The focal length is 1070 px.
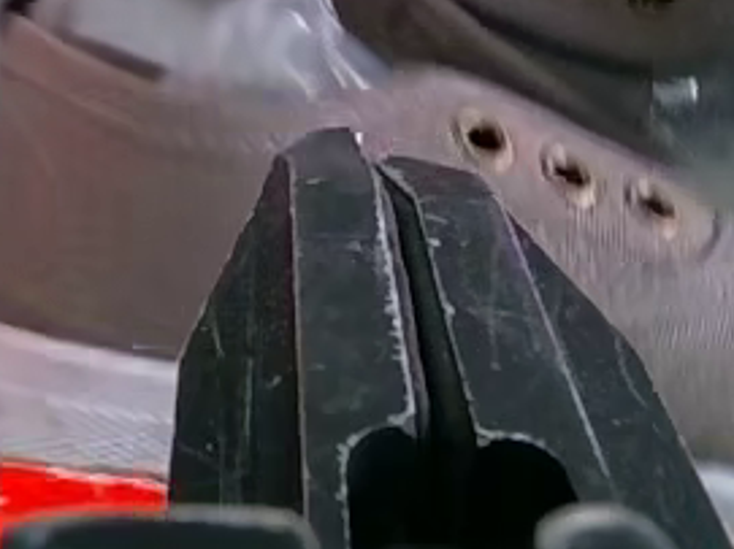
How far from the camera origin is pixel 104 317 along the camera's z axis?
121 millimetres

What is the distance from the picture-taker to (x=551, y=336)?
2.87 inches

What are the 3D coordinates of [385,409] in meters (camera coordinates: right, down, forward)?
(0.001, 0.008, 0.065)

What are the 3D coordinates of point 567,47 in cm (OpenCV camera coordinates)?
(3.3, -3.8, 17.5)

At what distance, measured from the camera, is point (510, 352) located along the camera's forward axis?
2.76 inches

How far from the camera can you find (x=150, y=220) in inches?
4.93

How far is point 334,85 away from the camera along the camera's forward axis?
0.142m

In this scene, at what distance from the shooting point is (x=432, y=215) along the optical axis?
0.084 metres

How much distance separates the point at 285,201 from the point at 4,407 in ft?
0.172

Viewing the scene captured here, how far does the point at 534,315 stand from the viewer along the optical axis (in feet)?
0.243

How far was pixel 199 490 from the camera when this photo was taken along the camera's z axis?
6.6cm

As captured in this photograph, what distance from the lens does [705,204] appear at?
0.144 meters

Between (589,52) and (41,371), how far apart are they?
10.4 cm

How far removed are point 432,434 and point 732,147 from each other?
0.447 ft

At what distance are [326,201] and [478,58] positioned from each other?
0.293 feet

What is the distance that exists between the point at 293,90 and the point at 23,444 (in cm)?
5.6

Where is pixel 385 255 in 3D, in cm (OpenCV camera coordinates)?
(0.1, -0.1, 7.6)
